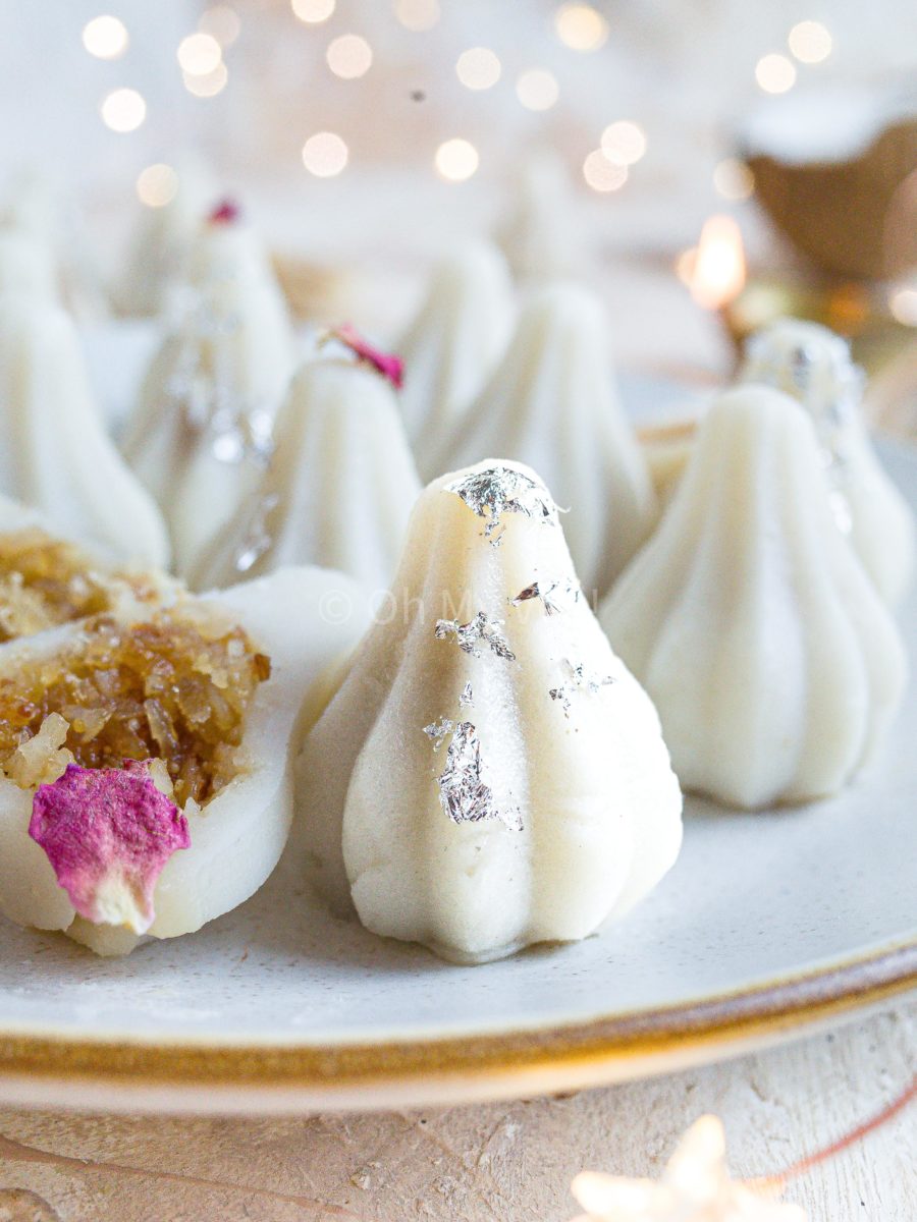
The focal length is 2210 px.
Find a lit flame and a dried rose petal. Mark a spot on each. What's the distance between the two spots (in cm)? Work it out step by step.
Lit flame: at (717, 264), depth ~ 44.9 cm
Dried rose petal: at (108, 839), depth ~ 21.4 cm
Gap across the image ~ 12.7 cm
Depth gap = 44.9 - 21.4 = 23.5 cm
Distance = sqrt(gap across the image**2 + depth gap**2) = sqrt(12.7**2 + 23.5**2) = 26.7 cm
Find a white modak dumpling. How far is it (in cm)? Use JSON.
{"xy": [485, 741], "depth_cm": 22.1}
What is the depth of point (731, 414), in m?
0.255
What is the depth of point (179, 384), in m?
0.327
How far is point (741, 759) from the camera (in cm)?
25.9
